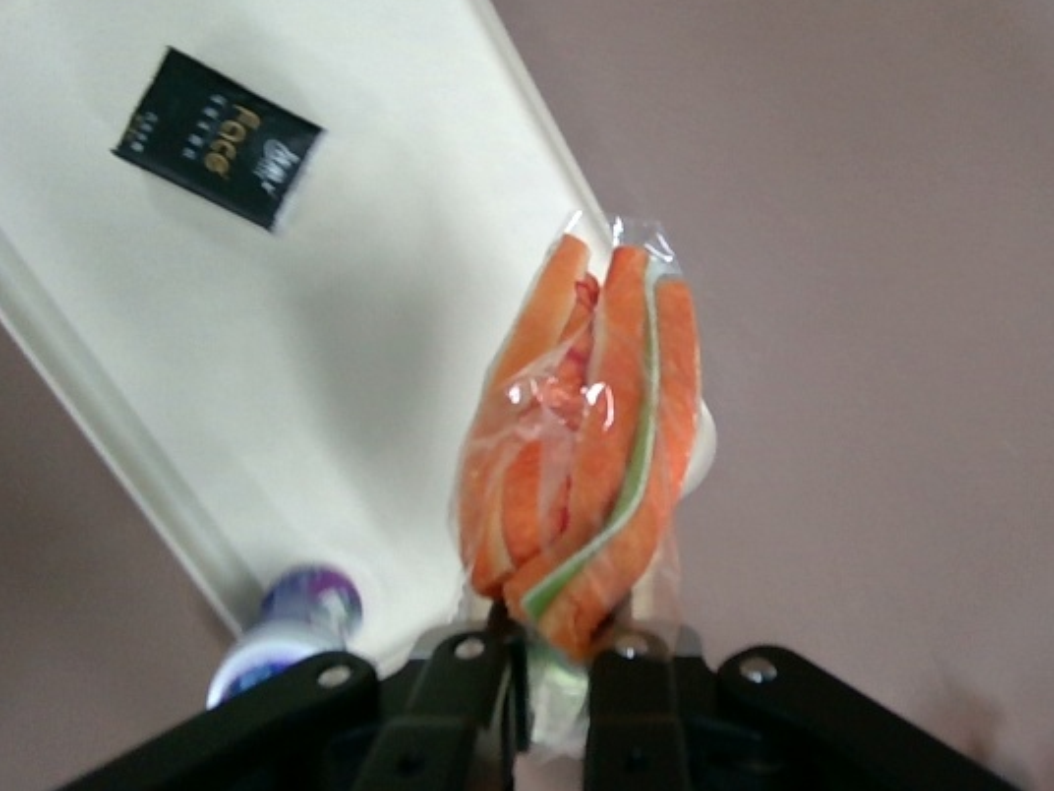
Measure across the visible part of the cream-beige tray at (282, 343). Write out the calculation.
Real span ≈ 27.5 cm
Edge pixels: (49, 383), (551, 117)
Span in pixels = sqrt((551 - 49)^2 + (383 - 117)^2) = 568 px
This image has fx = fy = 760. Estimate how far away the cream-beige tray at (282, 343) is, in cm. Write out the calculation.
Distance from the camera = focal length * real span / span in pixels = 760 * 27.5 / 568 = 36.8 cm
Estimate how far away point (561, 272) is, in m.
0.18
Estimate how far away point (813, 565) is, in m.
0.46
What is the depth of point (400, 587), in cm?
40.6
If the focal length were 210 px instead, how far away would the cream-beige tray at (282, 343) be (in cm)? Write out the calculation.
Distance from the camera = focal length * real span / span in pixels = 210 * 27.5 / 568 = 10.2 cm
